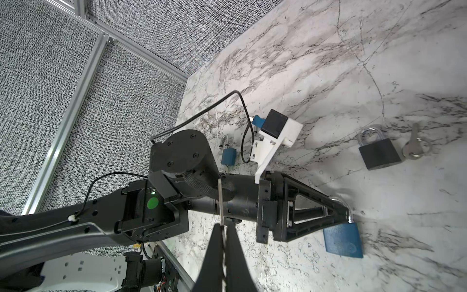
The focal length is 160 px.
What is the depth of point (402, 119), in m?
0.196
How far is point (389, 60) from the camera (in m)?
0.223
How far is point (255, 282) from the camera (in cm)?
27.8
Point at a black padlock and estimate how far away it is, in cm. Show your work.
Location: (380, 155)
Endpoints: (368, 127), (385, 167)
Size in the image = √((385 − 368)² + (167 − 127)²) = 43 px
True size ≈ 5.0 cm
Depth = focal length × true size / size in the image = 160 × 5.0 / 43 = 18.6 cm
